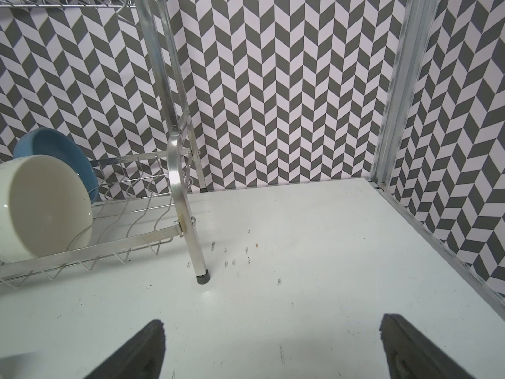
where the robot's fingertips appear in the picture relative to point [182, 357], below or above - Above.
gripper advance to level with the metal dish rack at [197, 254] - 5 inches.
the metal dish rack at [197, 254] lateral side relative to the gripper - Left.
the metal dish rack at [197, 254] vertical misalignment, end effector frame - Down 3 inches.
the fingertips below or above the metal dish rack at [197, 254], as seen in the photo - Below.
